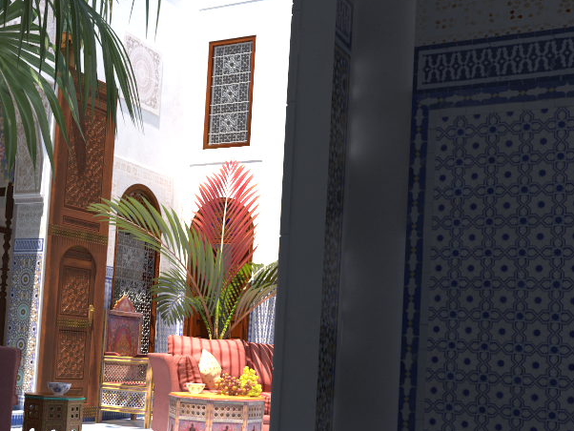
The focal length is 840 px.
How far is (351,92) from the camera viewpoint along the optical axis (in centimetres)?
176

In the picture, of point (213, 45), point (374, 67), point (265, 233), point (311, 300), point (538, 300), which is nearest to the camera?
point (311, 300)

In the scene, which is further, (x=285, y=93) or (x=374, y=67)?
(x=285, y=93)

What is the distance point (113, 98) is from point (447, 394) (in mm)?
1716

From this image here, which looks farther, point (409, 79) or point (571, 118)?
point (409, 79)

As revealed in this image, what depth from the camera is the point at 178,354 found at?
553 cm

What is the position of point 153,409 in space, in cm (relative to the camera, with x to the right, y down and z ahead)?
(-91, 132, 557)

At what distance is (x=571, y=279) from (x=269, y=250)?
5526 mm

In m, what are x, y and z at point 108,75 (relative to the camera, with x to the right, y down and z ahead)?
(-0.58, -0.45, 2.72)

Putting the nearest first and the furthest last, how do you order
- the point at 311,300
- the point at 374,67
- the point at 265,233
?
the point at 311,300 < the point at 374,67 < the point at 265,233

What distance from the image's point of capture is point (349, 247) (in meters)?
1.70

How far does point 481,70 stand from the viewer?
1.64 m

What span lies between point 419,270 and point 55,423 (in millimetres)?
2761

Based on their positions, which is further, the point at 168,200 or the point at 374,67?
the point at 168,200

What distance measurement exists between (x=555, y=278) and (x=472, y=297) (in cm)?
15

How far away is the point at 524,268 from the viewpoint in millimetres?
1533

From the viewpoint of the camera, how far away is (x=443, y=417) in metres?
1.54

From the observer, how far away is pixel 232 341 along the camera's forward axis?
5722 millimetres

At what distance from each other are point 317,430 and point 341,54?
2.44 feet

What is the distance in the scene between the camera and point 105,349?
6168mm

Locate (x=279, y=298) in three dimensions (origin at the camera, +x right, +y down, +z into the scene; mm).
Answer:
(-12, 142, 1410)

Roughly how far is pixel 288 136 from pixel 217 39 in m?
6.29

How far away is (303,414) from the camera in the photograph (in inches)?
53.5
